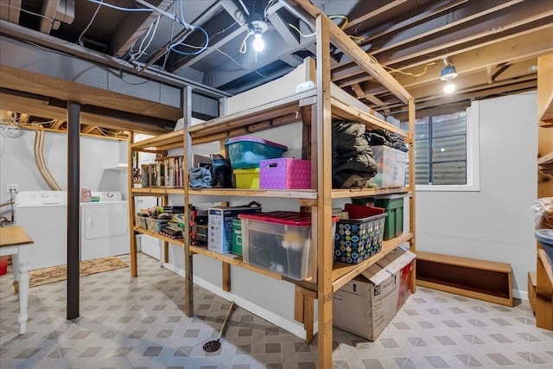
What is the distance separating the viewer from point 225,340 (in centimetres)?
192

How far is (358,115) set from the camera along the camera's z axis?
5.64 ft

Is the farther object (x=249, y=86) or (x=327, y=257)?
(x=249, y=86)

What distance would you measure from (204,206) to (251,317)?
126 centimetres

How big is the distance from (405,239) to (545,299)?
1.09 metres

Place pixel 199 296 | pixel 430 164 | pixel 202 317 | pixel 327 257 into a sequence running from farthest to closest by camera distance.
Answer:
pixel 430 164, pixel 199 296, pixel 202 317, pixel 327 257

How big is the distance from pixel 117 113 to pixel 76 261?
56.7 inches

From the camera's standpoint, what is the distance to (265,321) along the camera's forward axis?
2.17 m

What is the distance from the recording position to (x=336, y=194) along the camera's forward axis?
146cm

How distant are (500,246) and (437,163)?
1.16 metres

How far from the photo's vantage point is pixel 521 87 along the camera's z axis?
2.53 m

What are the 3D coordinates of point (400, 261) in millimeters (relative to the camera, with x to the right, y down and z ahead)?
(1103, 684, 2260)

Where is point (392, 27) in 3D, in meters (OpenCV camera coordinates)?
(0.78, -1.05, 1.70)

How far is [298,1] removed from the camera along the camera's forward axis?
121 centimetres

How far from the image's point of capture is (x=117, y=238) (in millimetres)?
3738

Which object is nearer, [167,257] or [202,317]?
[202,317]

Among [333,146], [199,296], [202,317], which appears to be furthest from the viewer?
[199,296]

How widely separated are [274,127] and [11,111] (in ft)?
5.31

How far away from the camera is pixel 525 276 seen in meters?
2.56

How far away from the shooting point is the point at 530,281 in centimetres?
232

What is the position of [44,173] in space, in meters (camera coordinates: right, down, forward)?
(-1.01, -0.05, 1.11)

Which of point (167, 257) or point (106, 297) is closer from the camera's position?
point (106, 297)

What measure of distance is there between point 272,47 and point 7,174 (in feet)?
5.71
